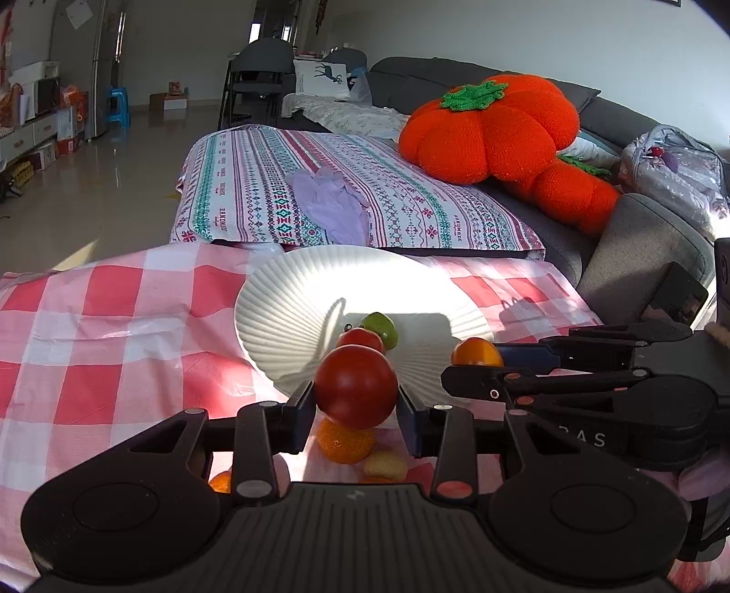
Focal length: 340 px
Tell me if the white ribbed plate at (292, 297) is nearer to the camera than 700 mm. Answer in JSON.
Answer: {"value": true}
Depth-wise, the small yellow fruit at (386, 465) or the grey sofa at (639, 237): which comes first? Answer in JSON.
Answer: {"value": "small yellow fruit"}
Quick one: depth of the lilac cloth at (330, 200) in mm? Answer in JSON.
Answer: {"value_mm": 379}
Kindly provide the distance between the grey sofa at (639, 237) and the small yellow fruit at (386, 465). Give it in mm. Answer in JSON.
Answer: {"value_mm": 467}
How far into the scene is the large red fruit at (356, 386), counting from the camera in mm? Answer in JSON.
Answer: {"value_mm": 135}
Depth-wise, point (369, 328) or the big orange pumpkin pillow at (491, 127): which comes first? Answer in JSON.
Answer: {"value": "point (369, 328)"}
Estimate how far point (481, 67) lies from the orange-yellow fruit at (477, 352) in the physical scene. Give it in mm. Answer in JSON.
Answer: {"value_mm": 1777}
